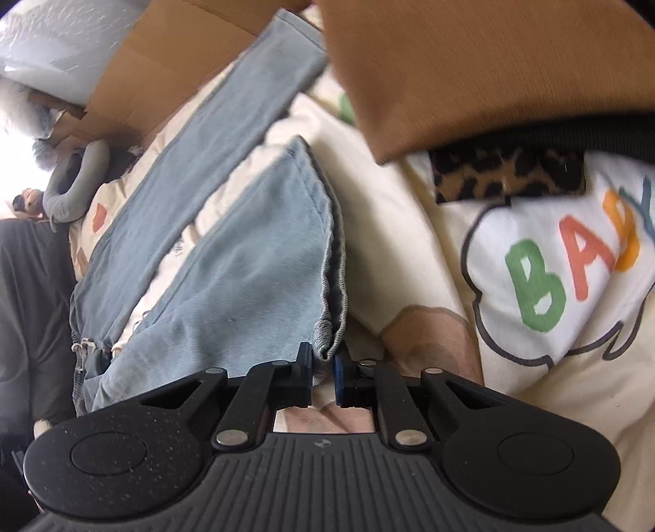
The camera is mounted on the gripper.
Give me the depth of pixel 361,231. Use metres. 0.192 metres.
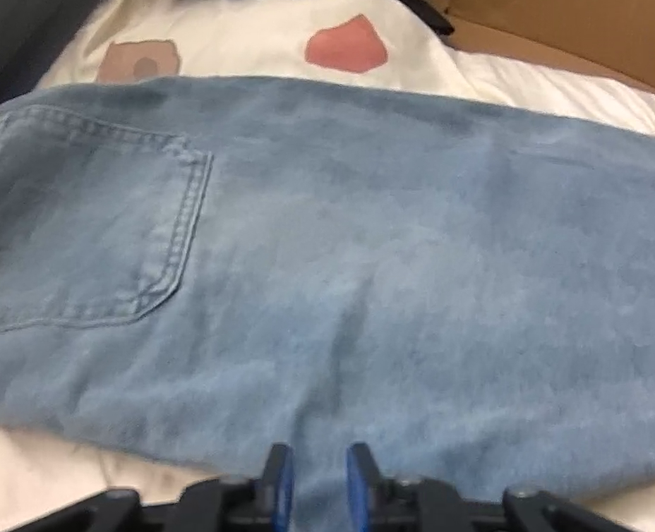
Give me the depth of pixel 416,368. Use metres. 0.223 metres.
